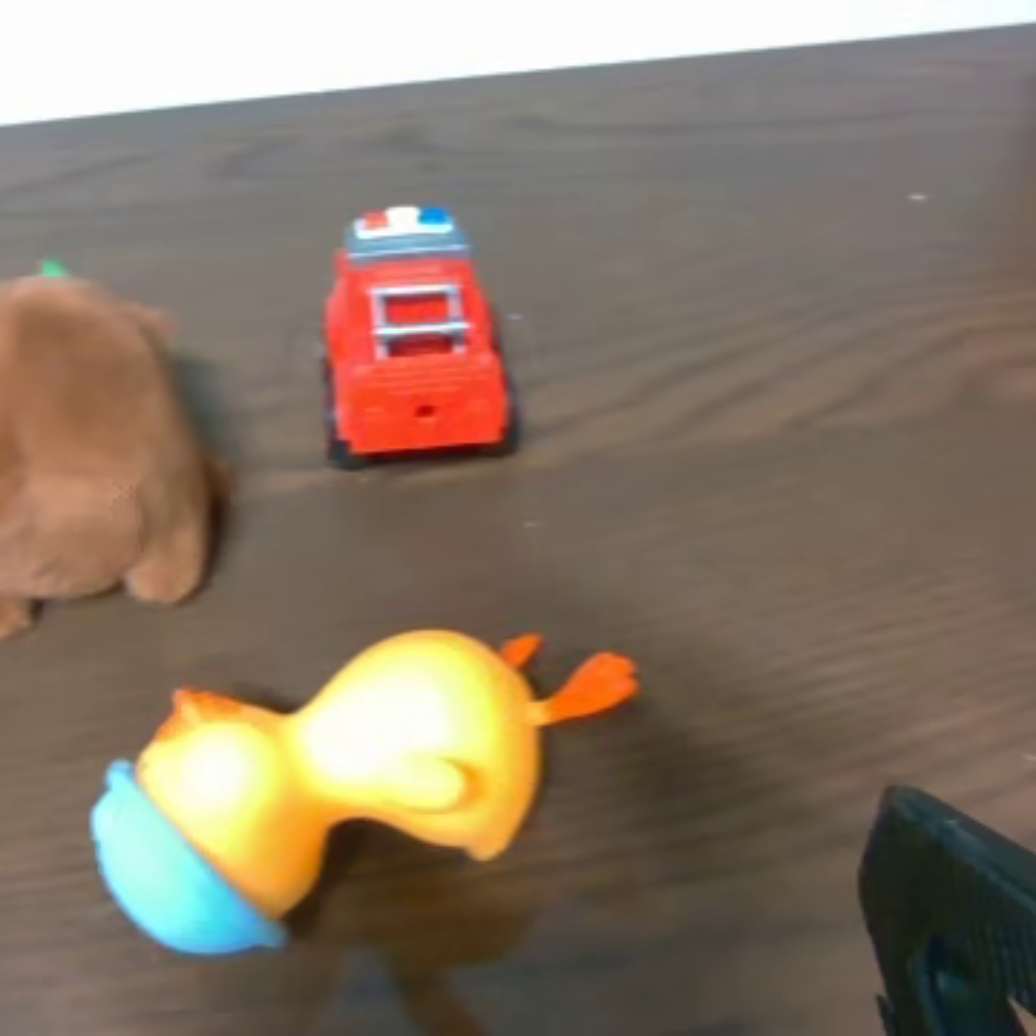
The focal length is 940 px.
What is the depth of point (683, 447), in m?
0.332
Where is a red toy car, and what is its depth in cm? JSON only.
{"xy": [415, 372], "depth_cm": 28.6}
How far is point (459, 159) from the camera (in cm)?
49.5
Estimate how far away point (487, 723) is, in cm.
20.9
